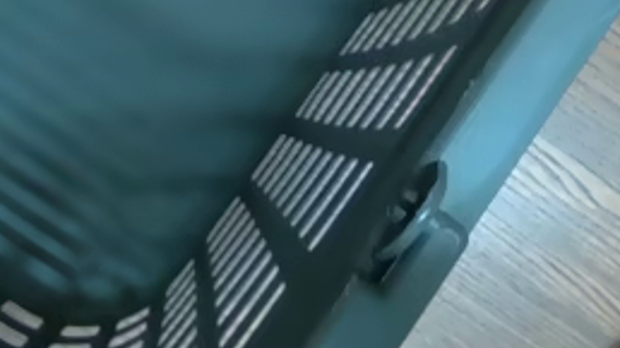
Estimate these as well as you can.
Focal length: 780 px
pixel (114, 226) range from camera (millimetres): 384
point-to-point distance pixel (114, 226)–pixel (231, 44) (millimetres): 106
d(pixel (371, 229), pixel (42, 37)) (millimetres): 277
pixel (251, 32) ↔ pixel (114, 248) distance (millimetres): 125
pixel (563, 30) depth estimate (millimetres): 143
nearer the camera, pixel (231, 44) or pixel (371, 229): pixel (371, 229)
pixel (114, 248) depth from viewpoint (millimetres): 385
